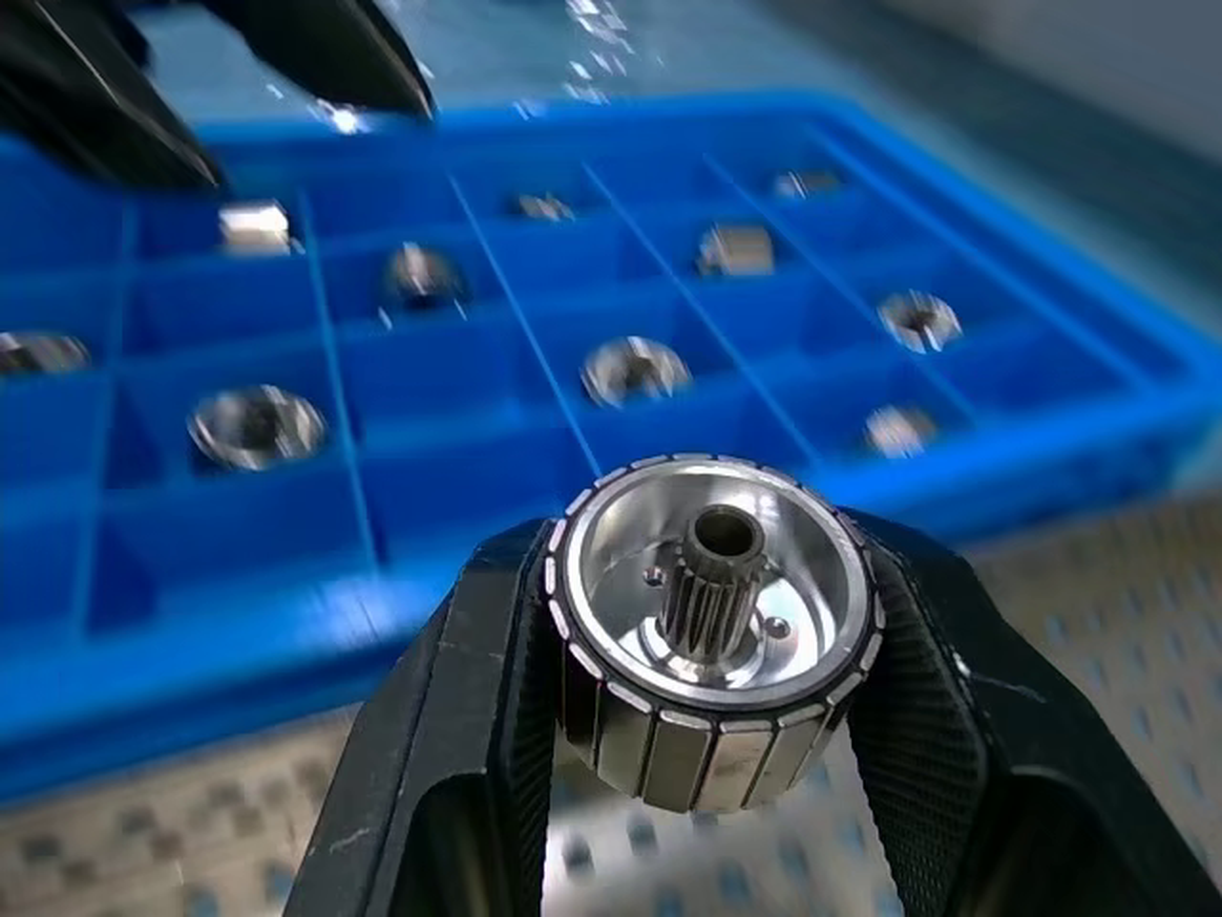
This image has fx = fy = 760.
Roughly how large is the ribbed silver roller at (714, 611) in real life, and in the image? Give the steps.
Actual size ≈ 3.9 cm
Opposite edges: (695, 454), (740, 809)
Size in the image = sqrt((740 - 695)^2 + (809 - 454)^2) = 358 px
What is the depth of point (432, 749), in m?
0.060
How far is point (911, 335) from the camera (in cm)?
25.6
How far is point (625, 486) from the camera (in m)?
0.086
